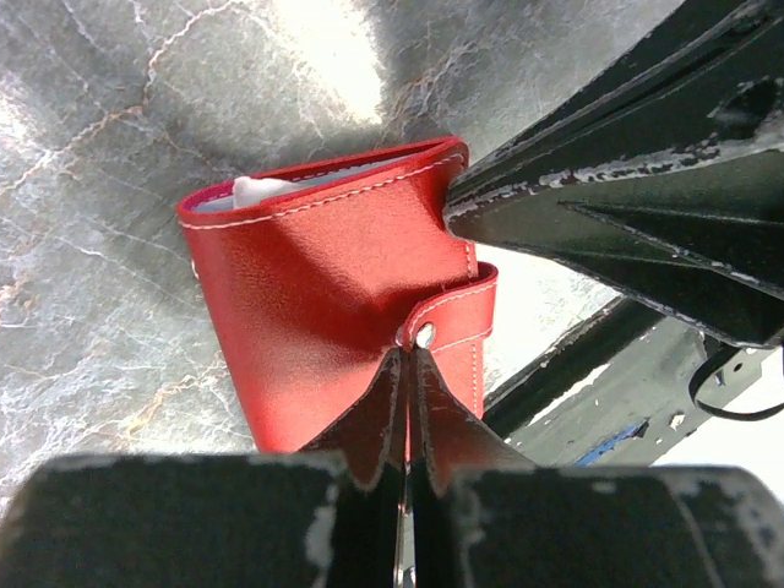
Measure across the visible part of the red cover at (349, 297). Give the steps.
Actual span ≈ 8.0 cm
Edge pixels: (213, 324), (493, 270)
Span in the image = √((493 - 213)² + (324 - 270)²) = 285 px
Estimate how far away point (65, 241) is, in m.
0.12
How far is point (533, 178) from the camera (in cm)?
10.7
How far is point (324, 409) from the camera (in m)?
0.15
